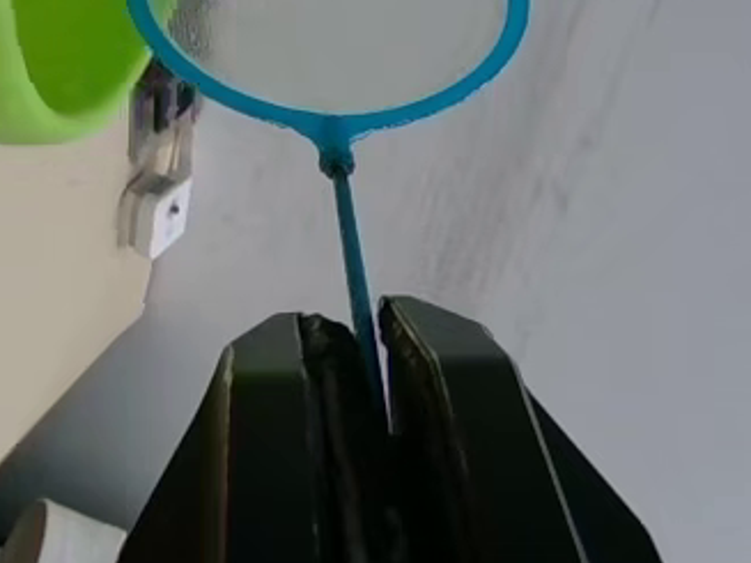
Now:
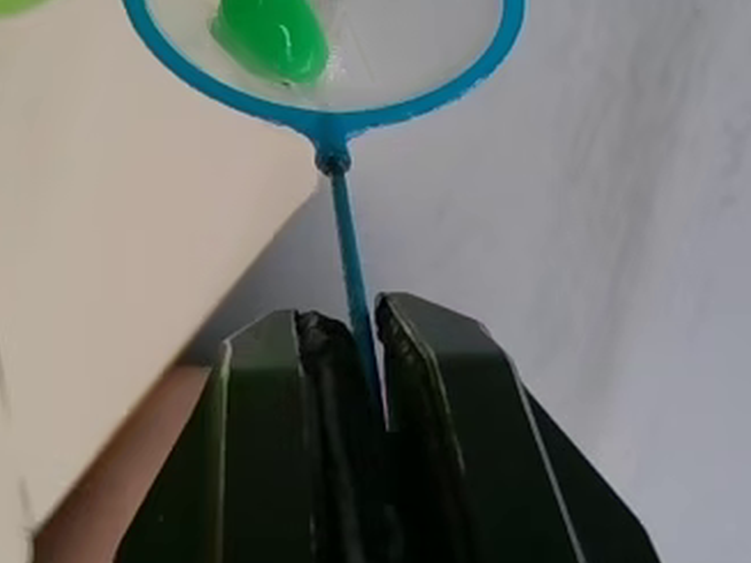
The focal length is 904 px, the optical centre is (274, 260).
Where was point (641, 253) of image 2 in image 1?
hidden
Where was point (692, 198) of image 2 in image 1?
hidden
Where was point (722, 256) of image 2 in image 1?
hidden
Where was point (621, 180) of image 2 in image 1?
hidden
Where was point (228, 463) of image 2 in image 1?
on the gripper
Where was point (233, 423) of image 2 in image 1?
on the gripper
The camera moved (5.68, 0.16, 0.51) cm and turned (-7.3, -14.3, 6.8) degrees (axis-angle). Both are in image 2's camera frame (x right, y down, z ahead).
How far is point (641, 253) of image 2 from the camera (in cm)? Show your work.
Same point in image 1: hidden, so can't triangulate
Depth by eye ~ 65.8 cm
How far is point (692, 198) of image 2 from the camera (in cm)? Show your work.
Same point in image 1: hidden, so can't triangulate
Depth by eye ~ 63.5 cm
